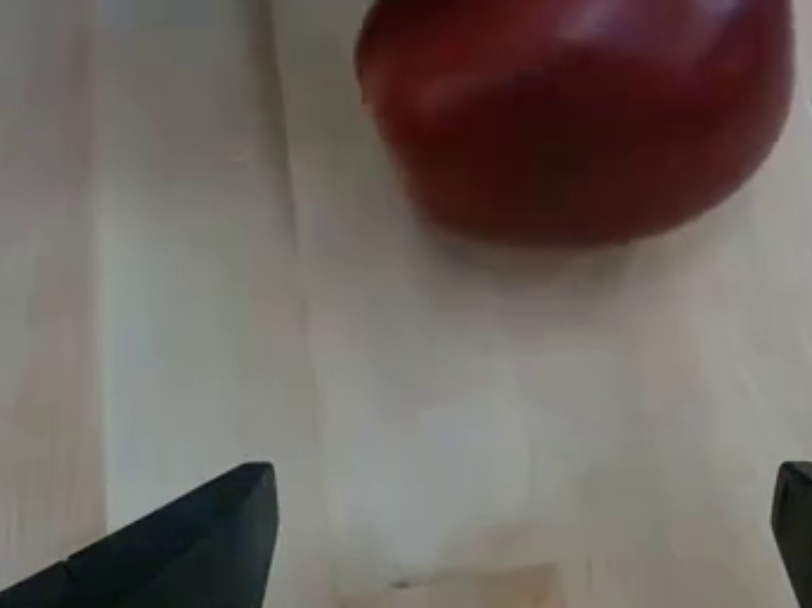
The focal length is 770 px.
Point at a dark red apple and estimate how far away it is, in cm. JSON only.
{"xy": [578, 72], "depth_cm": 13.3}
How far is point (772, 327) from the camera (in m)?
0.17
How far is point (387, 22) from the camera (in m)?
0.14
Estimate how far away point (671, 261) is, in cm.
17.1
